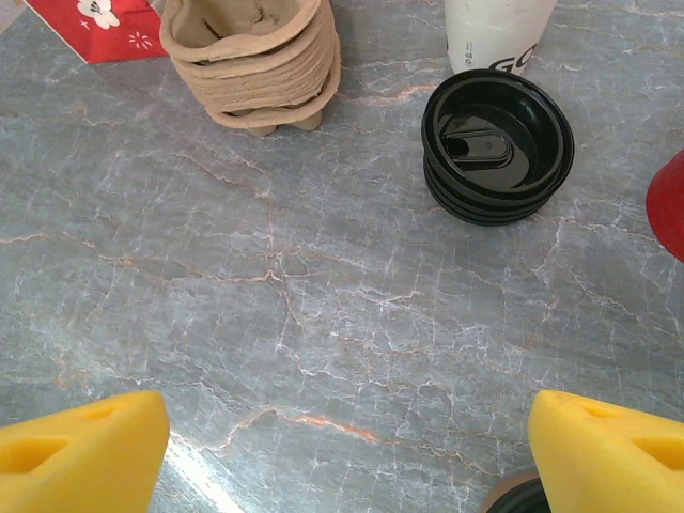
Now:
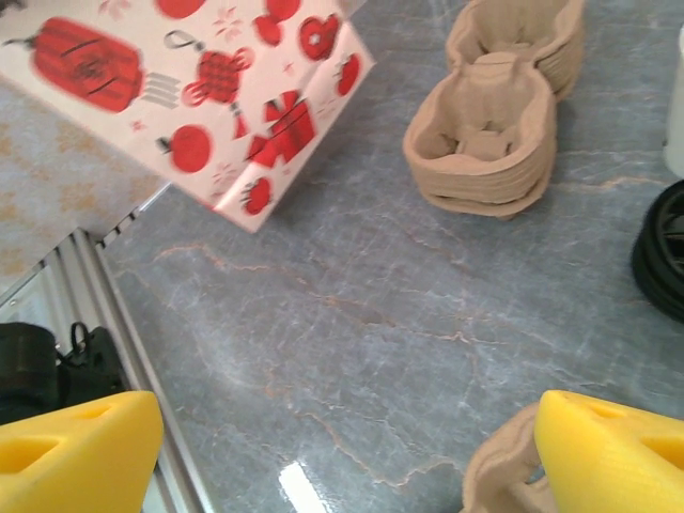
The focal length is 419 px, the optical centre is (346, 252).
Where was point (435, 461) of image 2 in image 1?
[257, 412]
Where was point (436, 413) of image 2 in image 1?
[253, 361]
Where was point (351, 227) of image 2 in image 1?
[142, 172]
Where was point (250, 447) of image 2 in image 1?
hidden
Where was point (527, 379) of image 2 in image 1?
[341, 307]
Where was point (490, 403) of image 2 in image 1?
[306, 339]
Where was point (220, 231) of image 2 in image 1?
out of view
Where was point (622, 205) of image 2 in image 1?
[416, 115]
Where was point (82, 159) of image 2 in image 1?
out of view
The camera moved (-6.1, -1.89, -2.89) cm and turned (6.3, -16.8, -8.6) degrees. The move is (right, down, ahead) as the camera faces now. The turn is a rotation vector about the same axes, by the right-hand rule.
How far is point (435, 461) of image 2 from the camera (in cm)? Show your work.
In image 1: (257, 412)
Lens distortion: small
With the camera's turn undone = (257, 412) rotated by (-6.3, 16.8, 8.6) degrees = (353, 456)
Shift in x = 353 - 435 = -82 px
Pixels from centre = 353 - 346 = 7 px
Depth = (focal length * move right - pixels from centre * move ahead) / shift = (419 * (-6.1) - 7 * (-2.89)) / (-82) = (-2555.9 - (-20.23)) / (-82) = -2535.67 / (-82) = 30.9 cm
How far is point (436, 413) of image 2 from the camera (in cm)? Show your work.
In image 1: (253, 361)
Lens distortion: small
With the camera's turn undone = (253, 361) rotated by (-6.3, 16.8, 8.6) degrees = (357, 402)
Shift in x = 357 - 436 = -79 px
Pixels from centre = 357 - 346 = 11 px
Depth = (focal length * move right - pixels from centre * move ahead) / shift = (419 * (-6.1) - 11 * (-2.89)) / (-79) = (-2555.9 - (-31.79)) / (-79) = -2524.11 / (-79) = 32.0 cm
